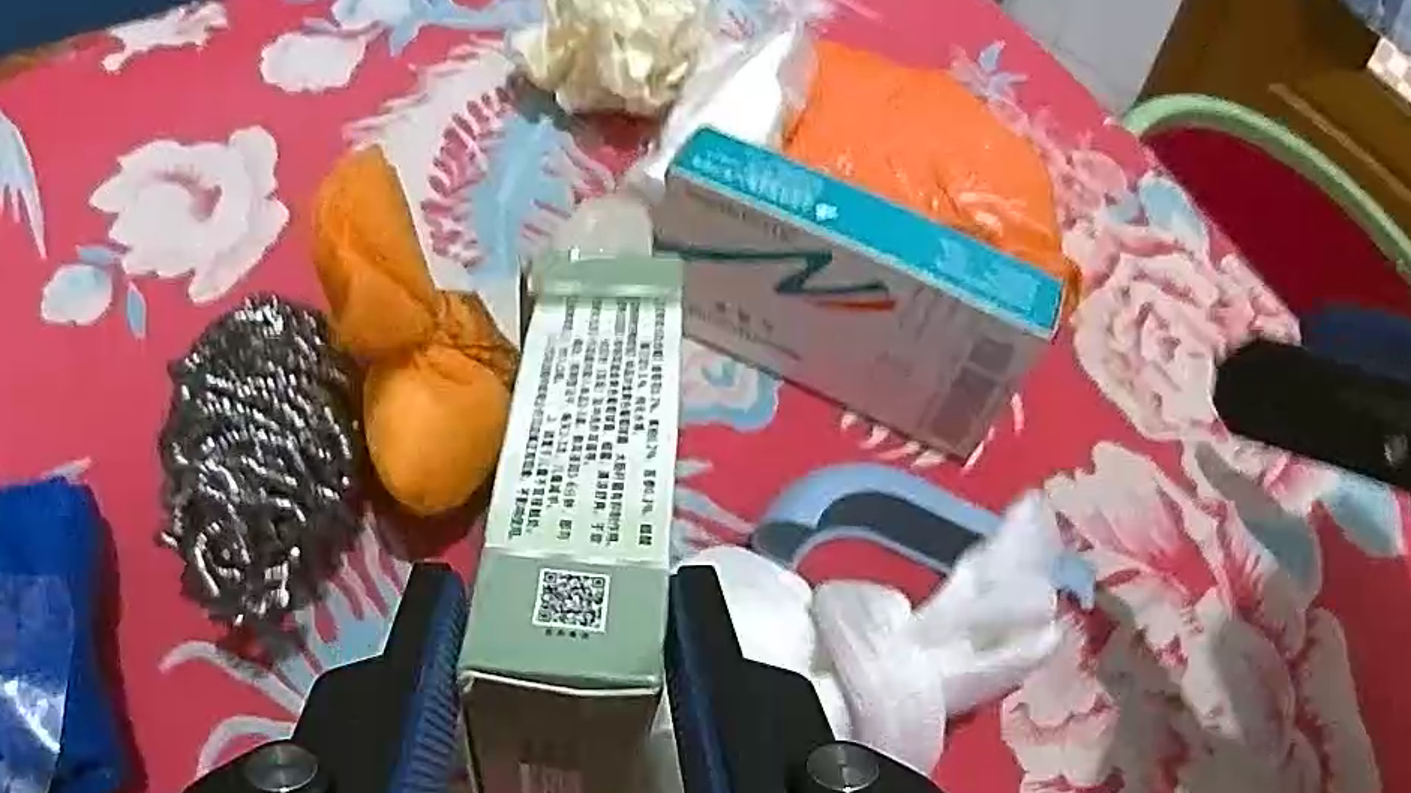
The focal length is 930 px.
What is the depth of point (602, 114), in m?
0.285
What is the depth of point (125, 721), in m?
0.160
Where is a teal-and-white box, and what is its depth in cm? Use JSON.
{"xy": [837, 290], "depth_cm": 19.2}
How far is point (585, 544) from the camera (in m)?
0.122
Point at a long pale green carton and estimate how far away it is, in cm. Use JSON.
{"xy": [563, 648], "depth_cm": 11.0}
